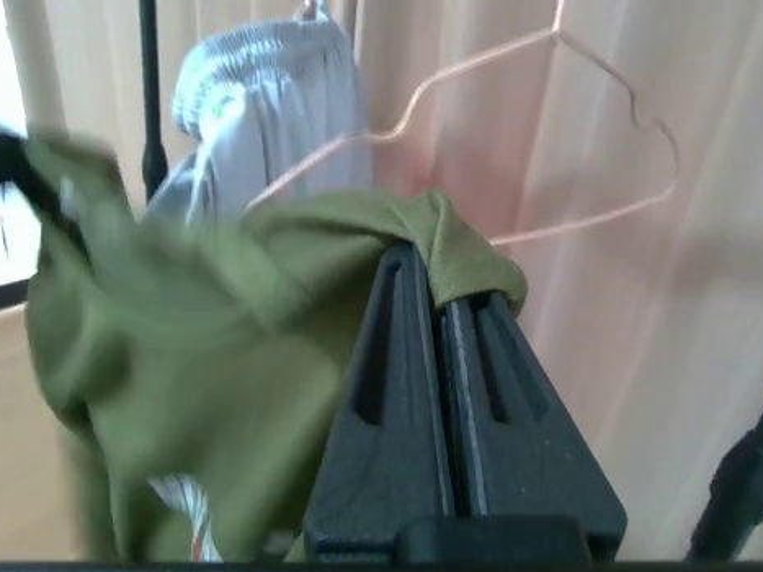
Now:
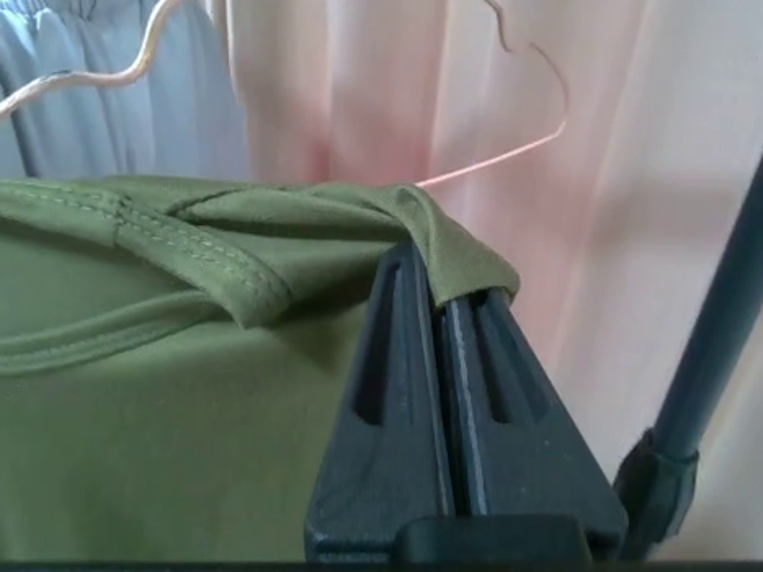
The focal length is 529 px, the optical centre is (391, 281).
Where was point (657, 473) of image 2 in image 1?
[758, 464]
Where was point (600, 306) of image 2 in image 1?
[679, 339]
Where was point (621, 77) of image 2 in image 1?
[714, 145]
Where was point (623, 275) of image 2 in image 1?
[703, 313]
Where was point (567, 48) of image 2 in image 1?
[668, 117]
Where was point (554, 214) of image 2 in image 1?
[643, 256]
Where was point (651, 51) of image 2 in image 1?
[742, 125]
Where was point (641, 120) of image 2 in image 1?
[729, 181]
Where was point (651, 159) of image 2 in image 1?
[736, 214]
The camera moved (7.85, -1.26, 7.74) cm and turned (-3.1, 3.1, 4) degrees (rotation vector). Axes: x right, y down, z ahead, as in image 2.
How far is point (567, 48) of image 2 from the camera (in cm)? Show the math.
Match in image 1: (668, 117)
Lens distortion: small
With the camera's turn undone = (668, 117) rotated by (3.1, -3.1, -4) degrees = (625, 72)
Disparity in x = 625 - 567 = 58 px
Pixels from centre = 625 - 391 = 234 px
Depth = (focal length × move right - pixels from centre × move ahead) / disparity = (529 × 7.85 - 234 × 7.74) / 58 = (4152.65 - 1811.16) / 58 = 2341.49 / 58 = 40.4 cm
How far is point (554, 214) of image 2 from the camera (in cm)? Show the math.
Match in image 1: (643, 256)
Lens distortion: small
With the camera's turn undone = (643, 256) rotated by (3.1, -3.1, -4) degrees = (607, 212)
Disparity in x = 607 - 554 = 53 px
Pixels from centre = 607 - 391 = 216 px
Depth = (focal length × move right - pixels from centre × move ahead) / disparity = (529 × 7.85 - 216 × 7.74) / 53 = (4152.65 - 1671.84) / 53 = 2480.81 / 53 = 46.8 cm
